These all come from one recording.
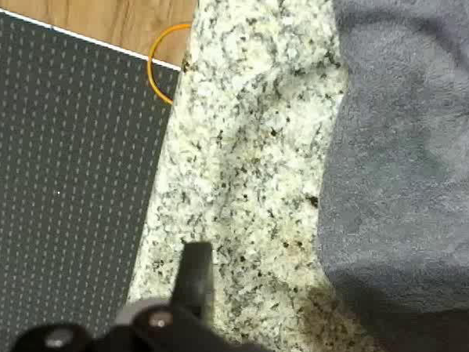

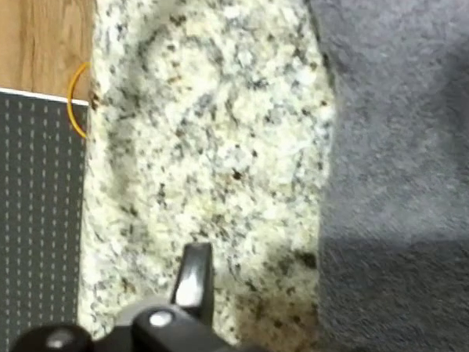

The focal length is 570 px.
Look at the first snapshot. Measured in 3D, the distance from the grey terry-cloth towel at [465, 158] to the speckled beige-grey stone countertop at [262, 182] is 159 millimeters.
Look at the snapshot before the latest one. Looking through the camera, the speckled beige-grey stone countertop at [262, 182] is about 476 millimeters away.
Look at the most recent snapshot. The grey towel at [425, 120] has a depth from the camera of 249 millimeters.
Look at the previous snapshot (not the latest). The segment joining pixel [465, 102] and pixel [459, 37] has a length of 42 millimeters.
